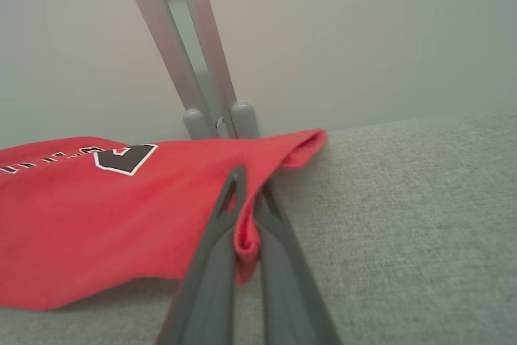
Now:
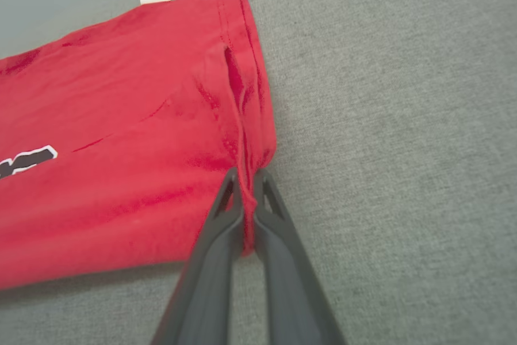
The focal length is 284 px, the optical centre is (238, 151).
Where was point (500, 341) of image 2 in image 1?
out of view
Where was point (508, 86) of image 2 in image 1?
out of view
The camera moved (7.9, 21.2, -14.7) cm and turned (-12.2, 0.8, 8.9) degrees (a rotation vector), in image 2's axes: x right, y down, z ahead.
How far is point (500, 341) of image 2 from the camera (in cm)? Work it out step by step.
In image 1: out of view, so can't triangulate
Depth by eye ≈ 8.6 cm
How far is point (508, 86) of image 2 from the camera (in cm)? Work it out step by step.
In image 1: out of view, so can't triangulate
Depth by eye ≈ 12.4 cm
